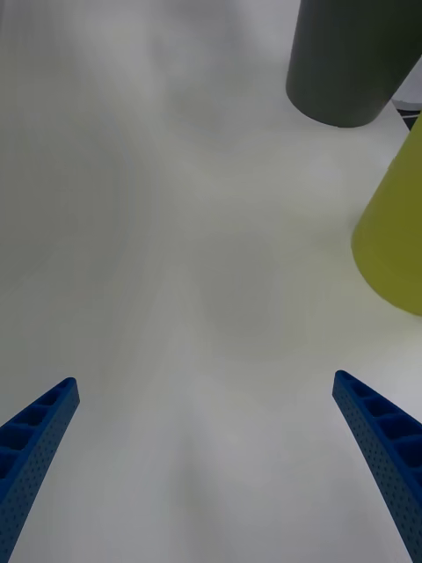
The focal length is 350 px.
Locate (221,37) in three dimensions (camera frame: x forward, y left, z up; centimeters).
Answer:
(62.2, -2.5, 44.9)

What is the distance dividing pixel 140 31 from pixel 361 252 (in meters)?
0.55

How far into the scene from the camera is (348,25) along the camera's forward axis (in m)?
0.41

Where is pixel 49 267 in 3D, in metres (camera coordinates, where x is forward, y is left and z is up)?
(0.378, 0.173, 0.018)

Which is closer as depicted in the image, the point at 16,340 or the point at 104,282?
the point at 16,340

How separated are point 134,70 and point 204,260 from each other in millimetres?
369

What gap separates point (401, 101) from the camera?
22.66 inches

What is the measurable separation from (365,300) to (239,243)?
6.38 inches

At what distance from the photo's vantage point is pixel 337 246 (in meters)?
0.43

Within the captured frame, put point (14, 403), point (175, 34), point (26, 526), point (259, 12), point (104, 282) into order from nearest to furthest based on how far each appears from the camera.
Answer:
point (26, 526)
point (14, 403)
point (104, 282)
point (175, 34)
point (259, 12)

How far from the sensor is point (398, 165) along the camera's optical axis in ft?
1.07

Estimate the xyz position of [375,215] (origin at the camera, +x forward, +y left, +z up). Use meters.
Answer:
(0.371, -0.182, 0.074)

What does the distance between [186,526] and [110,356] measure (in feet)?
0.53

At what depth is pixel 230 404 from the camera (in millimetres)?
333

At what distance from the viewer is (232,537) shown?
0.931 feet

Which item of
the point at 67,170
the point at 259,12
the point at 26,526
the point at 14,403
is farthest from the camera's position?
the point at 259,12

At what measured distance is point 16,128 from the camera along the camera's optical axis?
473mm

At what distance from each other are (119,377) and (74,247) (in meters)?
0.16

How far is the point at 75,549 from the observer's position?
269mm

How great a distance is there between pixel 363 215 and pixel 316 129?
0.630 feet

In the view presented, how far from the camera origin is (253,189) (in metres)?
0.46

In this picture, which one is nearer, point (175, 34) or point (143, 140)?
point (143, 140)

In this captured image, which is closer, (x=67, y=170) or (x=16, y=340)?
(x=16, y=340)
